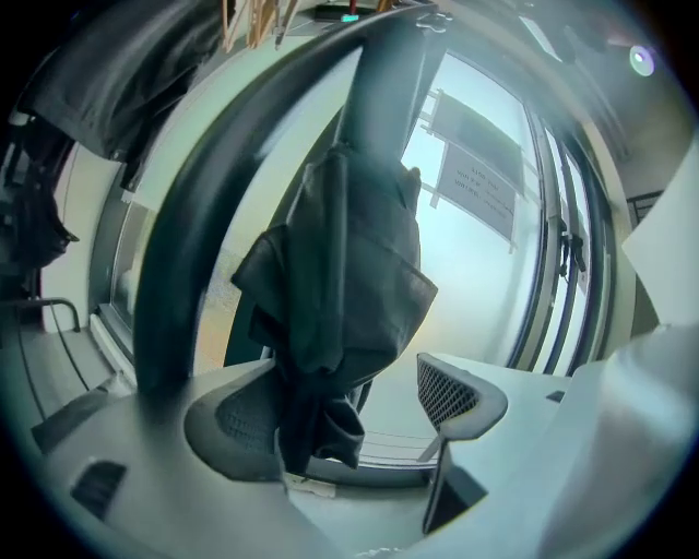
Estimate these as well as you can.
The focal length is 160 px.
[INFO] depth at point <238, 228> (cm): 34
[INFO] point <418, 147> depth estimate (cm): 36
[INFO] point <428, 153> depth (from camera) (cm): 36
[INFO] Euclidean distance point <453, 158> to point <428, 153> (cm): 8
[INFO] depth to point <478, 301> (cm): 38
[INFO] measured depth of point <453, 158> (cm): 36
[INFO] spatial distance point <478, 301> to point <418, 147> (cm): 45
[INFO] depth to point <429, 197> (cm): 36
